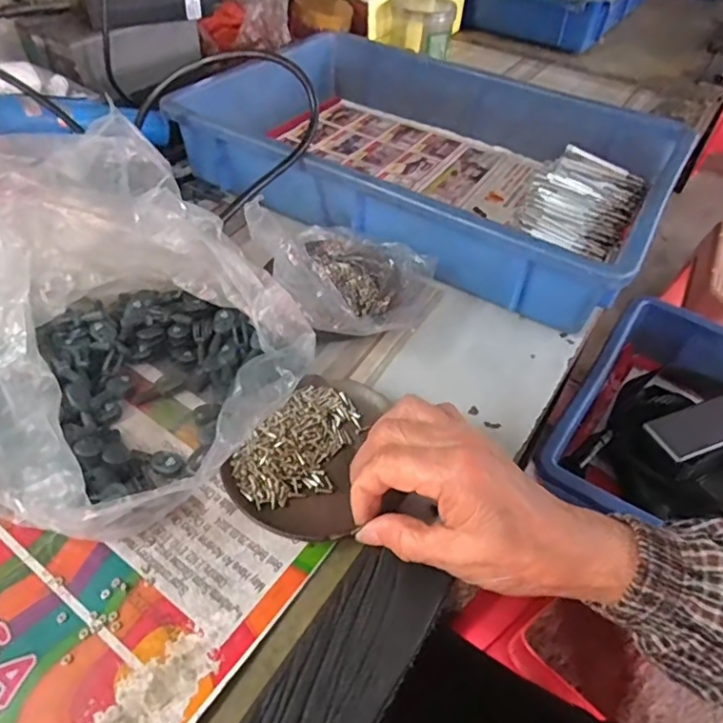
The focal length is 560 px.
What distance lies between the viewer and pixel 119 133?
422mm

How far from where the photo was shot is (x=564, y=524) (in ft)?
0.86

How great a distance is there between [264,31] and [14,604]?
2.056ft

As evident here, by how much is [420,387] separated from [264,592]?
0.18m

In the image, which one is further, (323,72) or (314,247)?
(323,72)

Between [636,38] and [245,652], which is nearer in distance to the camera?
[245,652]

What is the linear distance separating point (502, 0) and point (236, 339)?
82.4cm

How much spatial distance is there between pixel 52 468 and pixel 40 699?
0.11 m

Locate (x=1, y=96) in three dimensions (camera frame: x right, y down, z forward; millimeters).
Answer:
(-309, -227, 480)

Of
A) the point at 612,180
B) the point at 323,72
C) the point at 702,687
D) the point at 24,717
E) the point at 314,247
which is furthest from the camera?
the point at 323,72

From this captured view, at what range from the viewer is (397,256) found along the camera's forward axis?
1.486 feet

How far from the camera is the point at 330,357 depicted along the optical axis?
1.362 ft

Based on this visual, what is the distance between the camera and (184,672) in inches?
10.32

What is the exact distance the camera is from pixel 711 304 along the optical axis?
0.78 m

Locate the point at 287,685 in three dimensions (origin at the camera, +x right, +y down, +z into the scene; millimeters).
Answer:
(-34, 149, 256)

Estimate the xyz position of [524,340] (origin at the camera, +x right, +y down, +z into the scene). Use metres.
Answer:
(0.128, -0.016, 0.438)

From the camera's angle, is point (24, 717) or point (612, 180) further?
point (612, 180)

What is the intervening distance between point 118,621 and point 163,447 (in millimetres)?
105

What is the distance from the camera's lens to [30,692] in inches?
10.07

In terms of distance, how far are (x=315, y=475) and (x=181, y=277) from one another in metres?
0.16

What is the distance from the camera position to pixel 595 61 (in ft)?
2.98

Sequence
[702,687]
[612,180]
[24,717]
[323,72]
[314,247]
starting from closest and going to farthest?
[24,717] → [702,687] → [314,247] → [612,180] → [323,72]

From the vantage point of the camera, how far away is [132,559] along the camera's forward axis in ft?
0.98
